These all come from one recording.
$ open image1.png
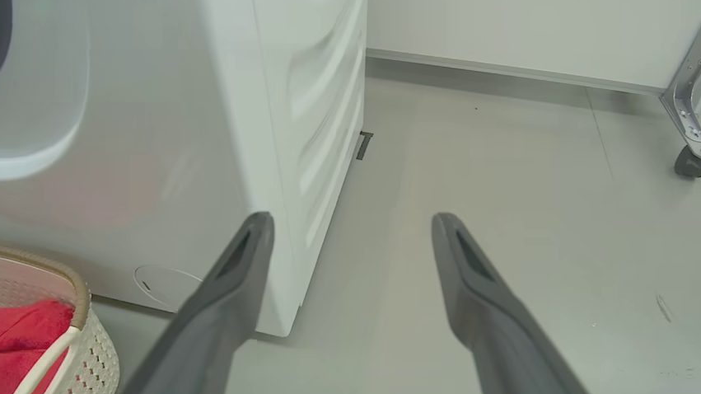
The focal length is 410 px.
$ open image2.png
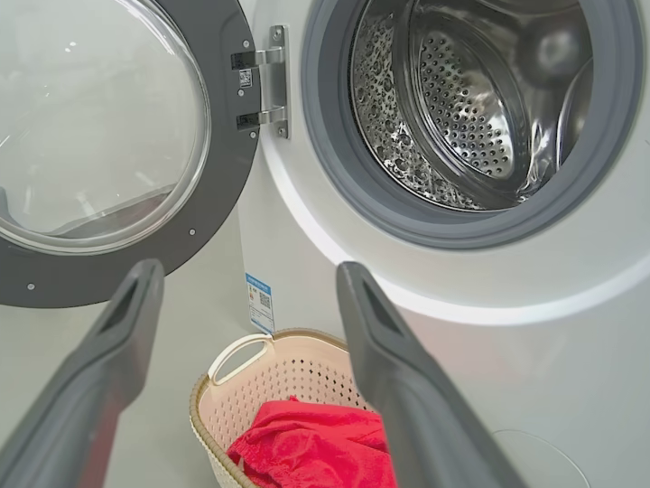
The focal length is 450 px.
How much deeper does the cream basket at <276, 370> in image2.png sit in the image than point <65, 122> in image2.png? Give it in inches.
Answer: 9
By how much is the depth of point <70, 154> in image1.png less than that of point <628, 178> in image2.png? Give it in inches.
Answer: 4
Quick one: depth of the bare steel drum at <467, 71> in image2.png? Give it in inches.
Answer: 32
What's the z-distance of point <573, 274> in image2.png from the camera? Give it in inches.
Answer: 18
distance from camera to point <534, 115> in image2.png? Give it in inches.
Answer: 31
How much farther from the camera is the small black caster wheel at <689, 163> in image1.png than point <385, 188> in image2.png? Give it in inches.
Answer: 4
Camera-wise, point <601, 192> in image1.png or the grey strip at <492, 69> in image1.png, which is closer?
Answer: point <601, 192> in image1.png
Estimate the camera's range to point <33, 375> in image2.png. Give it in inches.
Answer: 28
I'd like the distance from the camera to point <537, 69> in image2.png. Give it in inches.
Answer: 29
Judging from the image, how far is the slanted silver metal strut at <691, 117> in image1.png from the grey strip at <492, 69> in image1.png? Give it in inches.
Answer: 15
